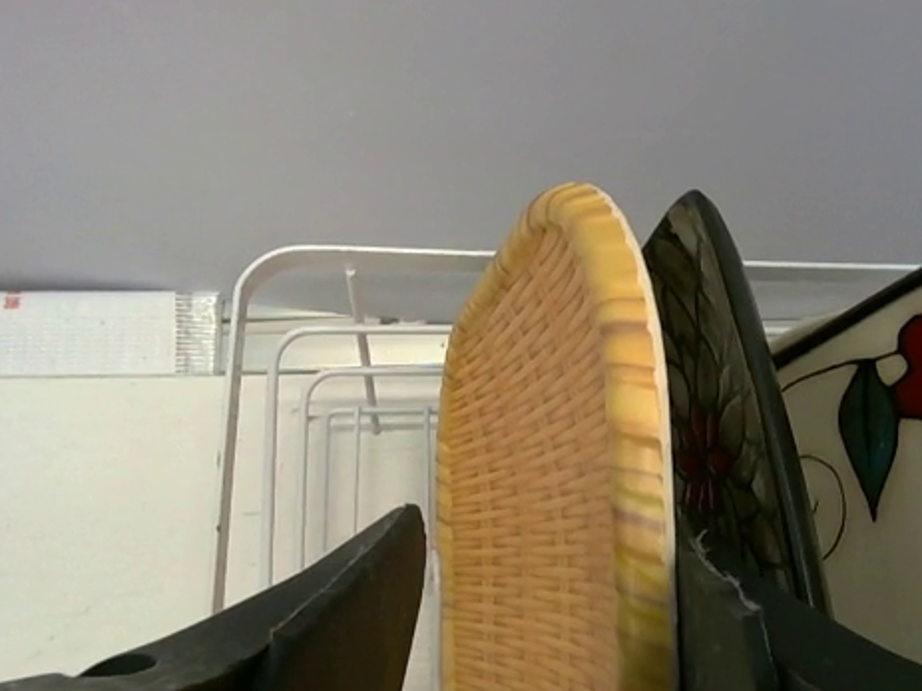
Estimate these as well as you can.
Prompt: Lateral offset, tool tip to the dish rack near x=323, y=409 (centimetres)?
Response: 10.9 left

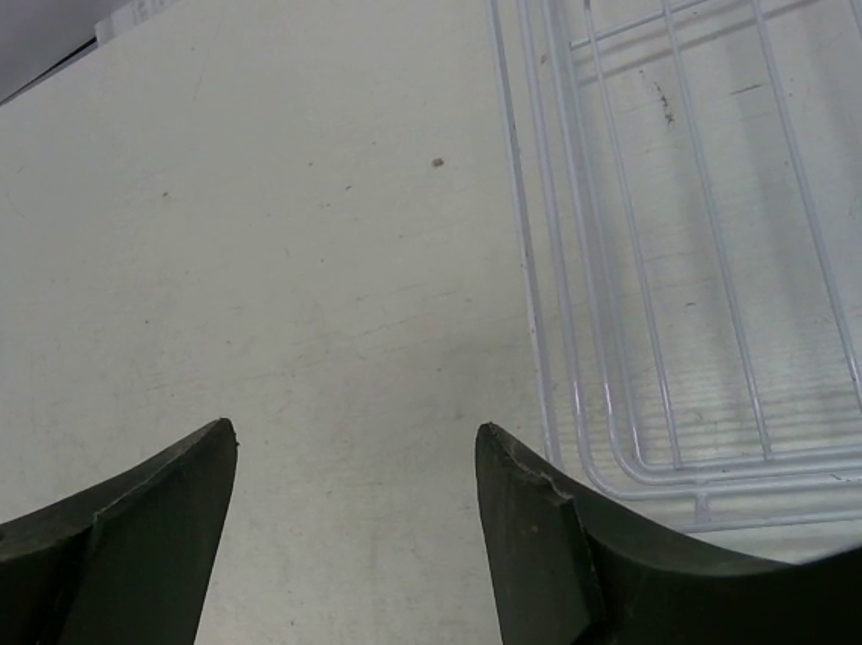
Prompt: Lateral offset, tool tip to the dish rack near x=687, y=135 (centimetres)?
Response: 14.3 right

